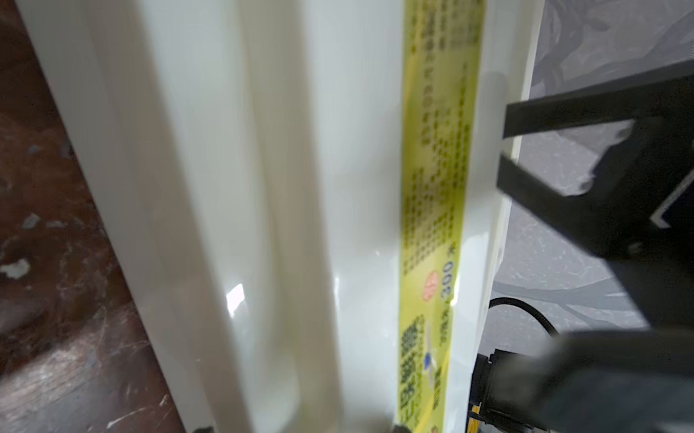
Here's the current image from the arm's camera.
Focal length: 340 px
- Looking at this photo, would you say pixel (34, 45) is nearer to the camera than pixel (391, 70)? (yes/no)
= No.
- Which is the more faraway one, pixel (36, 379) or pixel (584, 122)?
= pixel (584, 122)
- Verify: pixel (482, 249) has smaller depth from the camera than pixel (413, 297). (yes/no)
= No.
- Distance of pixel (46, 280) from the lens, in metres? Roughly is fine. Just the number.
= 0.09
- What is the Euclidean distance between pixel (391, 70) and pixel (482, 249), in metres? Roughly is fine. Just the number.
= 0.07
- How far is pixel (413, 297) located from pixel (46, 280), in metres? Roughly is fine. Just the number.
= 0.10
